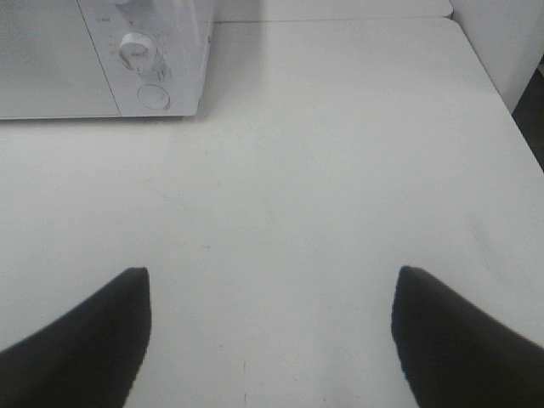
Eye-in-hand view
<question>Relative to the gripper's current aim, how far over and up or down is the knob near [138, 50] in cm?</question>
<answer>left 12.7; up 4.7</answer>
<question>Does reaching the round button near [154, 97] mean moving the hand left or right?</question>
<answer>left</answer>
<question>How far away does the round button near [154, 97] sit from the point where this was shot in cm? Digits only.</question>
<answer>49.9</answer>
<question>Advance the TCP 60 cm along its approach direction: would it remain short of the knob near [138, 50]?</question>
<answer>Nope.</answer>
